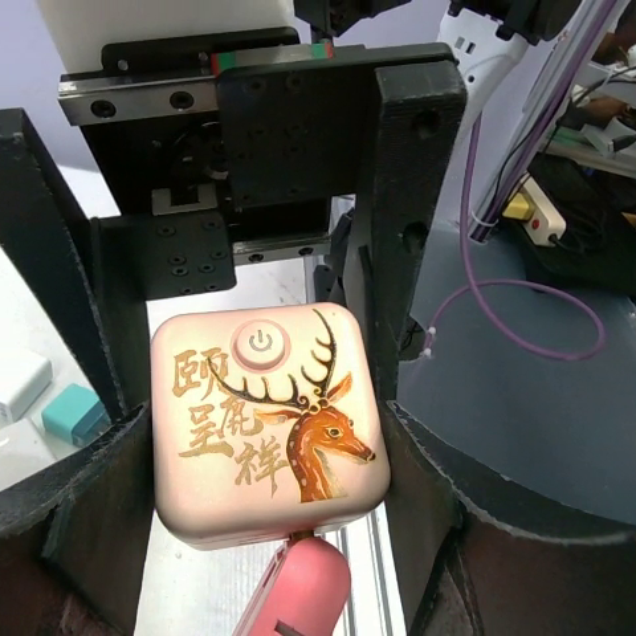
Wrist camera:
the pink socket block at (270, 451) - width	5.5 centimetres
